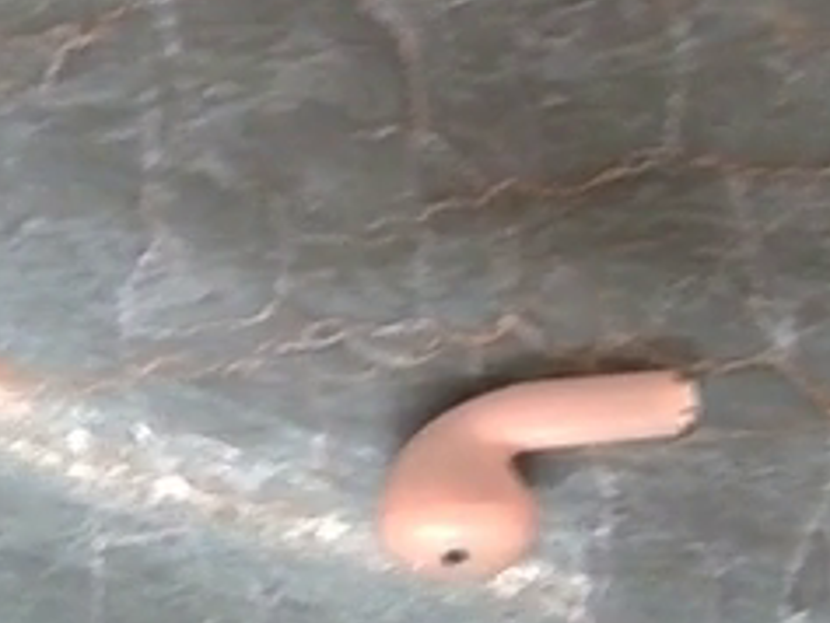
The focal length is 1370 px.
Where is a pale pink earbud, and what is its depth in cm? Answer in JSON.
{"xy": [453, 509], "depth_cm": 13.1}
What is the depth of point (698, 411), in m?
0.13
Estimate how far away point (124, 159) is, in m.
0.13
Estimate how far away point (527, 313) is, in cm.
13.3
